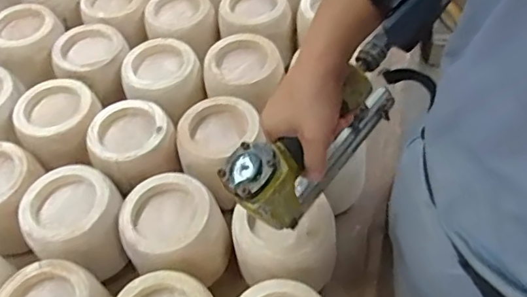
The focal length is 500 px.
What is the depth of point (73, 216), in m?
0.661
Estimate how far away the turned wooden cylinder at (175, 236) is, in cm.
68.7
